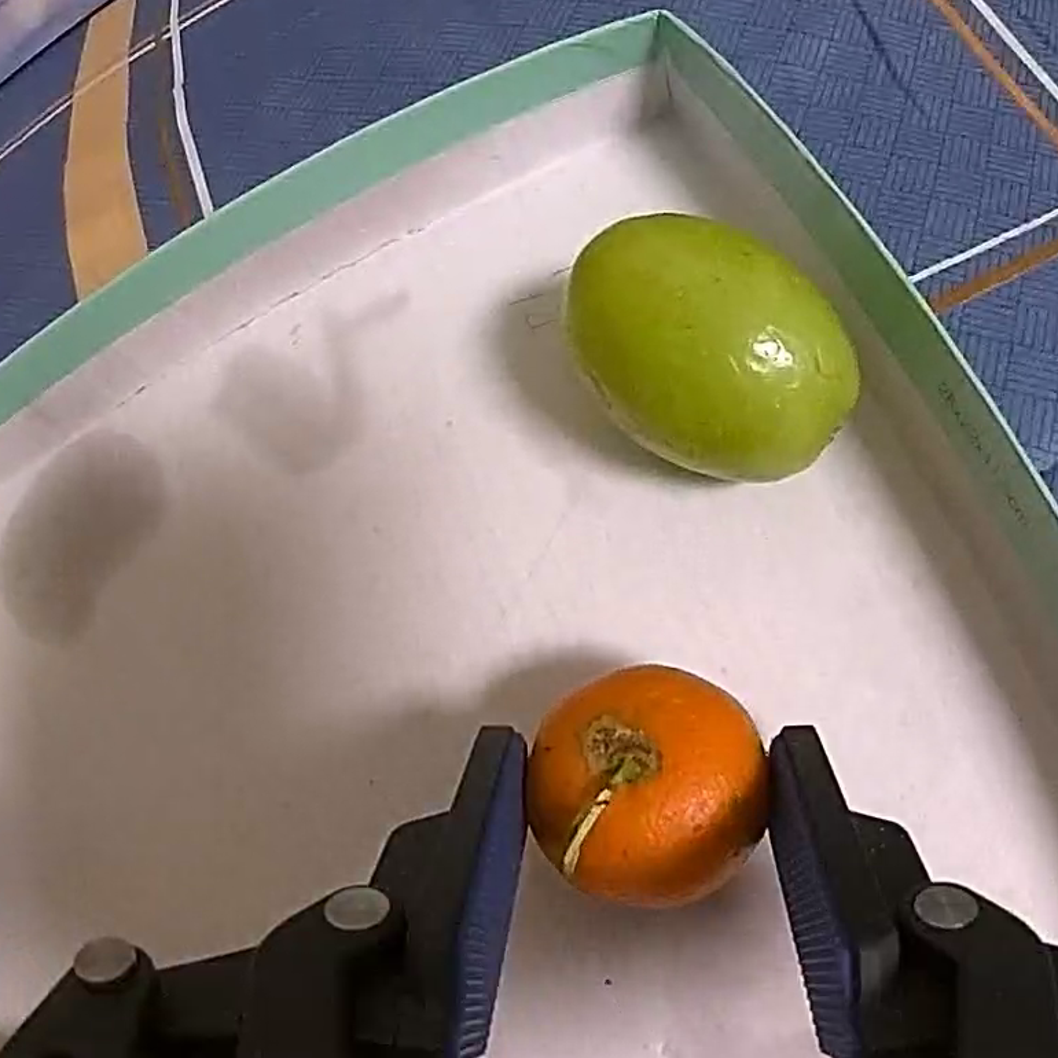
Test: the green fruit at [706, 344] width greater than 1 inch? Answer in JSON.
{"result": true}
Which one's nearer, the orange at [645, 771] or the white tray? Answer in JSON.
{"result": "orange"}
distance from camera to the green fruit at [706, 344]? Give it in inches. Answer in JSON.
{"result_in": 4.8}
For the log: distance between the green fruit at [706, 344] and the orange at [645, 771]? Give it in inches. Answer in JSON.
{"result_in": 2.4}
